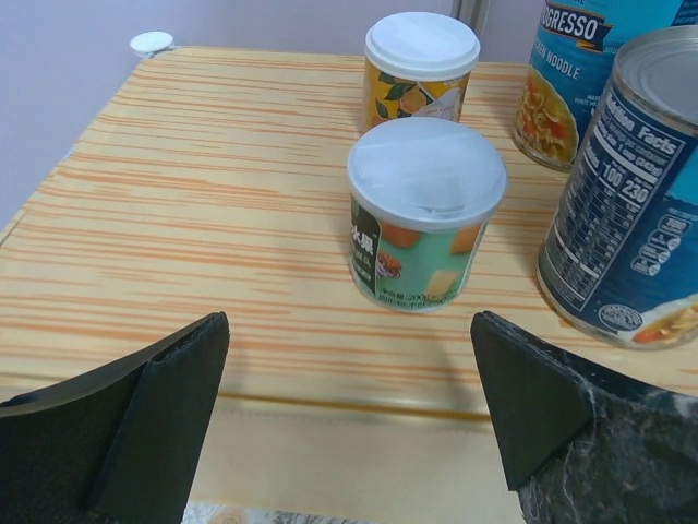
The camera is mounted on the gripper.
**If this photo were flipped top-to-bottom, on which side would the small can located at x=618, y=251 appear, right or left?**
right

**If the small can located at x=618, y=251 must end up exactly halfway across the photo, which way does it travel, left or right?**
left

